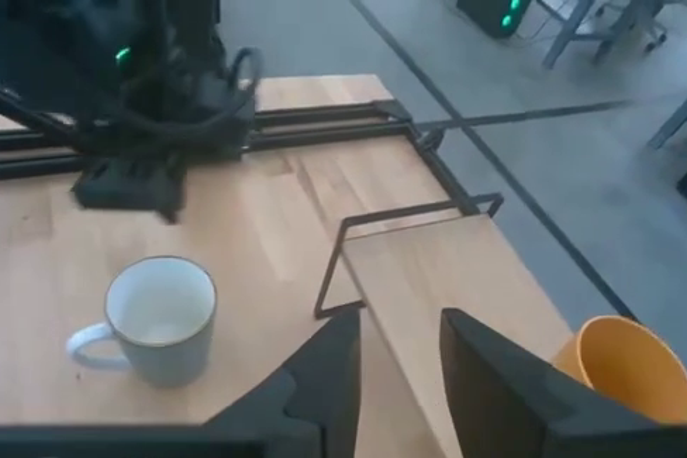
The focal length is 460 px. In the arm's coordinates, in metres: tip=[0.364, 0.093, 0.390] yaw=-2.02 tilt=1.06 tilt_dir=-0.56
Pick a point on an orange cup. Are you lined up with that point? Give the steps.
Orange cup: pixel (615, 358)
Going straight down, the gripper lands: below the image
Gap right in the image ~ 0.210 m
Gap up in the image ~ 0.097 m
Image right, in the arm's axes = (cos(yaw), sin(yaw)) = (cos(-2.02), sin(-2.02)) = (-0.434, -0.901)
Image up, in the arm's axes = (-sin(yaw), cos(yaw)) = (0.901, -0.434)
Move = gap right * image right + gap up * image up = 0.210 * (-0.434, -0.901) + 0.097 * (0.901, -0.434) = (-0.004, -0.231) m
Goal = tip + move = (0.364, 0.093) + (-0.004, -0.231) = (0.360, -0.138) m
Length of the move = sqrt((-0.004)**2 + (-0.231)**2) = 0.231 m
Lined up (within 0.02 m)? 0.231 >= 0.02, so no
